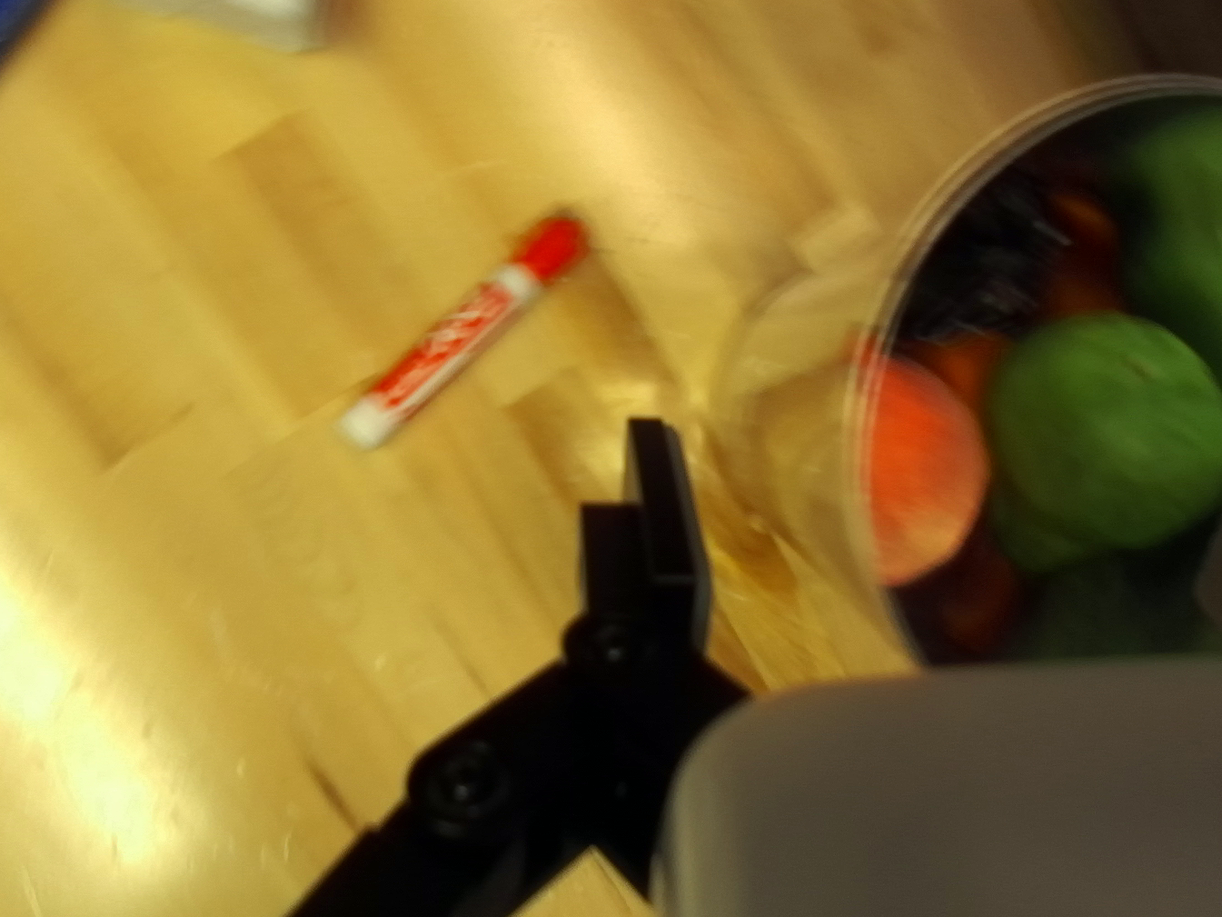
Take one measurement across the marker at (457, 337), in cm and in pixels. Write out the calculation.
Actual span ≈ 12.0 cm
Edges: (350, 440), (579, 222)
Apparent span = √((579 - 350)² + (440 - 222)²) = 316 px
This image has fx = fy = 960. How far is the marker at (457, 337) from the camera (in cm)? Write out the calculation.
Depth = focal length · actual span / apparent span = 960 · 12.0 / 316 = 36.5 cm
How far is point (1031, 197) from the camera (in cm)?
32.7
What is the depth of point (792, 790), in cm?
7.0
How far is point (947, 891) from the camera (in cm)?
6.3
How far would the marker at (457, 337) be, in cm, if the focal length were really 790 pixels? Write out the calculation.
Depth = focal length · actual span / apparent span = 790 · 12.0 / 316 = 30.0 cm
